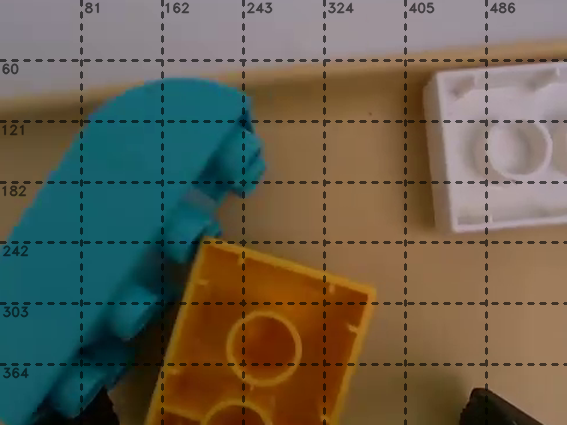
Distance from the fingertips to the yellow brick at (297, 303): 2.7 cm.
